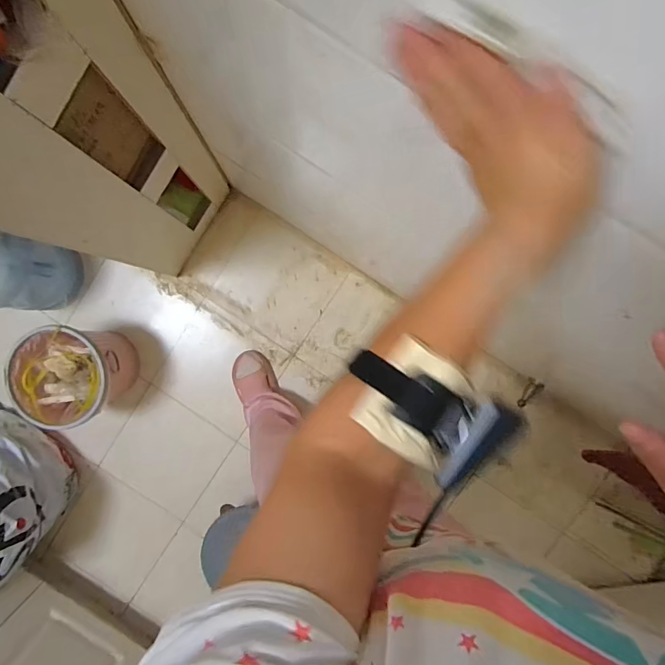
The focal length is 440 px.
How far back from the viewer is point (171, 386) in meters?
1.24

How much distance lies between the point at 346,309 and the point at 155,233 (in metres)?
0.55

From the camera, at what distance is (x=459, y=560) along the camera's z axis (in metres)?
0.28

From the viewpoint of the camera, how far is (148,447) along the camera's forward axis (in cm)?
129.1

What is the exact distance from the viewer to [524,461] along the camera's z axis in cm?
137.4

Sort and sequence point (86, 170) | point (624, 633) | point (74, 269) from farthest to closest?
point (74, 269), point (86, 170), point (624, 633)

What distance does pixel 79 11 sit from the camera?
42.5 centimetres

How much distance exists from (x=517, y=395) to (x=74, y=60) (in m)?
1.26

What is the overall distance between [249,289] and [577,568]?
3.993 feet

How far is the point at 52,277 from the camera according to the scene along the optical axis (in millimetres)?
1019

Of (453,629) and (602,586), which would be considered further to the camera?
(602,586)

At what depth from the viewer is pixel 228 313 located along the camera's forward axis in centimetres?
123.6

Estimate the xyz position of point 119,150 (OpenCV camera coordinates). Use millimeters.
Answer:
(-335, -285, 655)

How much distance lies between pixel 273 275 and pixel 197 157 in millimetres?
406

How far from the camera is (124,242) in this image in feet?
3.25

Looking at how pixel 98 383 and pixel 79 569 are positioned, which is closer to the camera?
pixel 98 383

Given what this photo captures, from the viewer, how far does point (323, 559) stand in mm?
256

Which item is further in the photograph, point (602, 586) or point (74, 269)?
point (602, 586)

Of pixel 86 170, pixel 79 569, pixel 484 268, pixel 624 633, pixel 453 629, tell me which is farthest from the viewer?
pixel 79 569

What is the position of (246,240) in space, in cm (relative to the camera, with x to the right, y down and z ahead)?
(-24.9, -26.0, 121.5)

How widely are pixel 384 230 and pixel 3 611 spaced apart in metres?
1.38

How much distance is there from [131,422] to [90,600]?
57.0 centimetres

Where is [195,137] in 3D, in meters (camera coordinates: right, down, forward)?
(-0.275, -0.386, 0.849)
